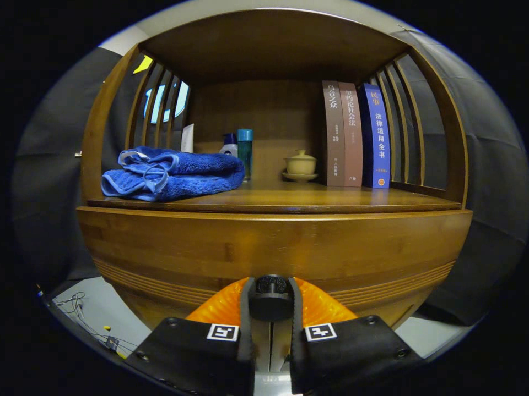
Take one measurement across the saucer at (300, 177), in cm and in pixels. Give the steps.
Actual span: about 6.9 cm
Opposite edges: (284, 176), (314, 178)
Span in the image = sqrt((314 - 284)^2 + (178 - 176)^2) = 30 px
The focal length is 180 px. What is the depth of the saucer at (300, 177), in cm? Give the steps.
Depth = focal length * actual span / span in the image = 180 * 6.9 / 30 = 41.4 cm
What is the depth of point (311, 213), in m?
0.145
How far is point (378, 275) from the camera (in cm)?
13.8
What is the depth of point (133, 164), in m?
0.187
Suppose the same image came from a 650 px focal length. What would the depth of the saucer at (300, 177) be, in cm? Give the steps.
Depth = focal length * actual span / span in the image = 650 * 6.9 / 30 = 149.5 cm
